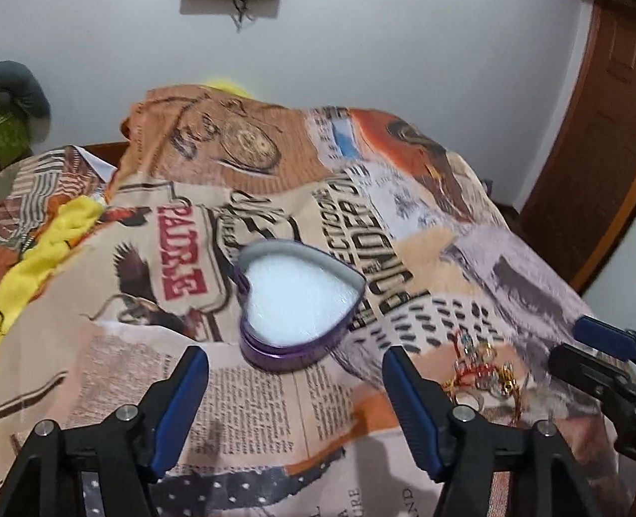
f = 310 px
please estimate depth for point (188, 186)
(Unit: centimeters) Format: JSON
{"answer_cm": 44.6}

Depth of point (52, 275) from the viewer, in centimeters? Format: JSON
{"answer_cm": 20.4}

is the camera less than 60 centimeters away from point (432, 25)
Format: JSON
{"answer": false}

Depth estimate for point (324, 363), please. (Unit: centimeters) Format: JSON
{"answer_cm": 21.3}

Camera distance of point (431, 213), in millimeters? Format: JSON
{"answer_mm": 356}

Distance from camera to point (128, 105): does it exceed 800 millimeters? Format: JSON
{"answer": true}

